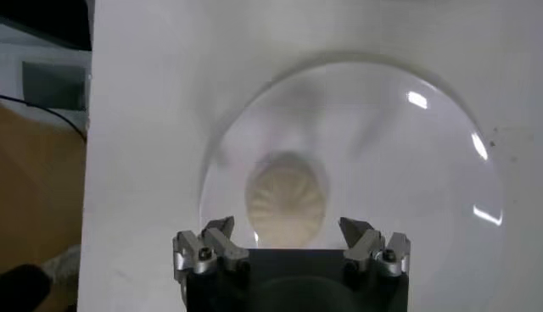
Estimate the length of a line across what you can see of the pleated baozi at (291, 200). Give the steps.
True size ≈ 8.5 cm
Edges: (245, 200), (326, 200)
Apparent size = 326 - 245 = 81 px
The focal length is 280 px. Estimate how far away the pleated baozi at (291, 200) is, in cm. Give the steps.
Distance from the camera = focal length * true size / apparent size = 280 * 8.5 / 81 = 29.4 cm
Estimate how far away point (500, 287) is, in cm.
30.9
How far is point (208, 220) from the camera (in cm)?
28.6
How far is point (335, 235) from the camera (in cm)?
29.9
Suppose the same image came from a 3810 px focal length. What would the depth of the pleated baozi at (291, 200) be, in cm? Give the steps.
Distance from the camera = focal length * true size / apparent size = 3810 * 8.5 / 81 = 399.8 cm
